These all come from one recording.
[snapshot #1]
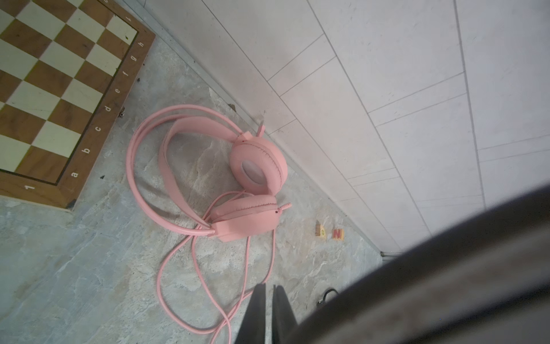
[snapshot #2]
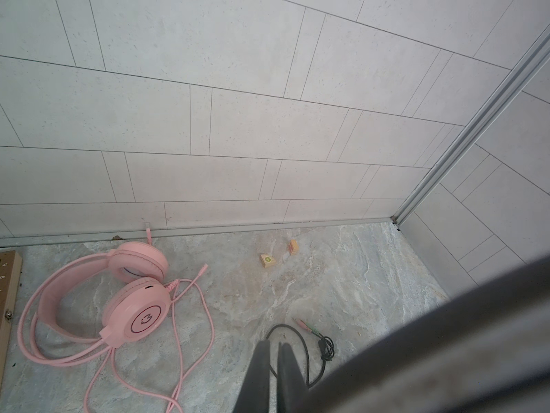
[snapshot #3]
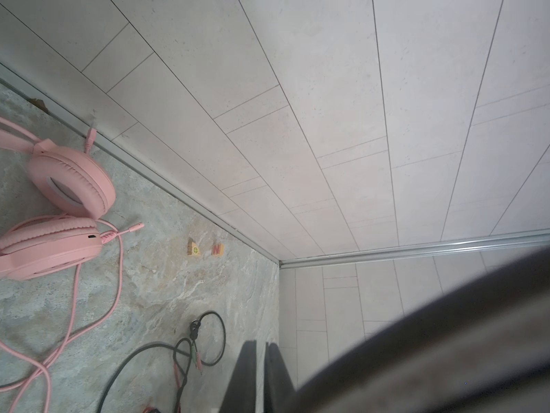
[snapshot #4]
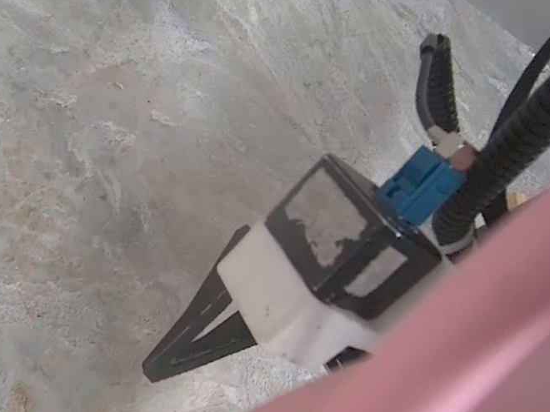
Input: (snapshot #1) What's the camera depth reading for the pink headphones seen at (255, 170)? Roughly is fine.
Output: 321 mm.
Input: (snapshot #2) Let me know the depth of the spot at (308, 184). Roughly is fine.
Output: 651 mm.
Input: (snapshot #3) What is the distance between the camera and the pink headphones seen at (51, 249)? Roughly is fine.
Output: 236 mm.
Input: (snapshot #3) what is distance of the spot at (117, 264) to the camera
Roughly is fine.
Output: 384 mm.
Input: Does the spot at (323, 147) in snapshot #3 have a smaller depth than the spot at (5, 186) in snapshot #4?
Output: No.
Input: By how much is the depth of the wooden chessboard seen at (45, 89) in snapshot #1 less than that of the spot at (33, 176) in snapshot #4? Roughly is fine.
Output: 166 mm.
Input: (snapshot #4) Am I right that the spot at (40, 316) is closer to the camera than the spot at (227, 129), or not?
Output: Yes.
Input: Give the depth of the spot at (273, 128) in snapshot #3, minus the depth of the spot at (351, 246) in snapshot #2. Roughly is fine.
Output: -272 mm.
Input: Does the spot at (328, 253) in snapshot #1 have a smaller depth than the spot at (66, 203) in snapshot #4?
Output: No.
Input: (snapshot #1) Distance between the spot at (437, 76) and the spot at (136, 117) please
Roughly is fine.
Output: 442 mm.
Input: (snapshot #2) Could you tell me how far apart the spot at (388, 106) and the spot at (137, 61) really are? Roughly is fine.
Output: 511 mm.
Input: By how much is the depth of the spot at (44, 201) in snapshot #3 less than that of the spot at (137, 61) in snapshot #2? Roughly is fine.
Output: 53 mm.
